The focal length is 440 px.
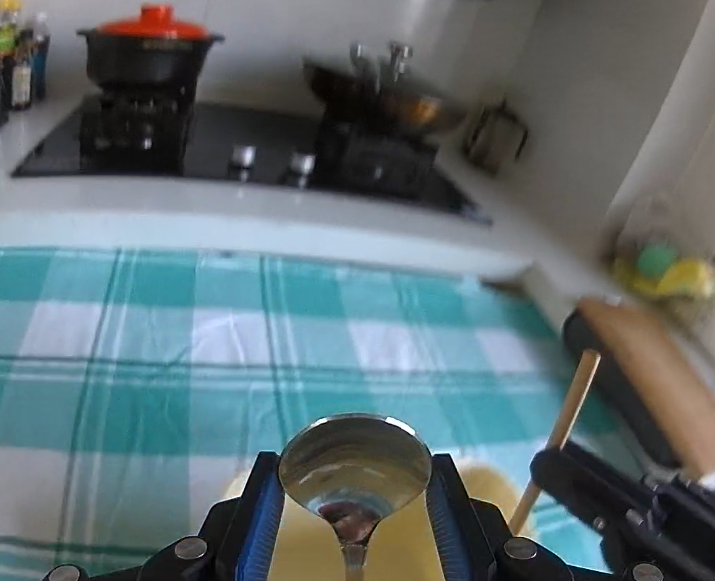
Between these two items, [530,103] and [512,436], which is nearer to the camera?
[512,436]

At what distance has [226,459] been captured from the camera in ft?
1.026

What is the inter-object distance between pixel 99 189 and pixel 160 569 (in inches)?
21.04

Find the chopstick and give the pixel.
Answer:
[571,398]

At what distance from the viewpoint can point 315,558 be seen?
264 millimetres

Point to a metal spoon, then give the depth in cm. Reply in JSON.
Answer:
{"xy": [353, 477], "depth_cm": 11.1}

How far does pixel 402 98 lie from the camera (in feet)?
2.108

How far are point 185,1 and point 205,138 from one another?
41.2cm

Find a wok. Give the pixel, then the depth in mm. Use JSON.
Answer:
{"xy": [392, 98], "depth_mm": 638}

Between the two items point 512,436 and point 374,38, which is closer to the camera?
point 512,436

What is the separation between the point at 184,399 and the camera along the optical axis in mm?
345

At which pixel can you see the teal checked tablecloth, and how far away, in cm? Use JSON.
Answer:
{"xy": [72, 396], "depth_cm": 30.5}

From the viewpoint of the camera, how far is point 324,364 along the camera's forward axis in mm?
430

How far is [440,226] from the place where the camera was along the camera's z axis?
664 mm

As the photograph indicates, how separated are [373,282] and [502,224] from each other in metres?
0.336

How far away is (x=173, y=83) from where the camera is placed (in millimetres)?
616

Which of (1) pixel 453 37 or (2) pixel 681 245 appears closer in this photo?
(2) pixel 681 245

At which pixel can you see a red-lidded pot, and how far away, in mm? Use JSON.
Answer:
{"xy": [150, 49], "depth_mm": 537}

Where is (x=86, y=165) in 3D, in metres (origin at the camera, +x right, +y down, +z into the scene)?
(-0.371, -0.188, 0.508)

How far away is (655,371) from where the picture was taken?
0.497 metres

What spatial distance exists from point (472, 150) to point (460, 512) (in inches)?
44.01

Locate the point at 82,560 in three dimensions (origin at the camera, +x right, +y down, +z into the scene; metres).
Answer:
(-0.187, 0.172, 0.207)
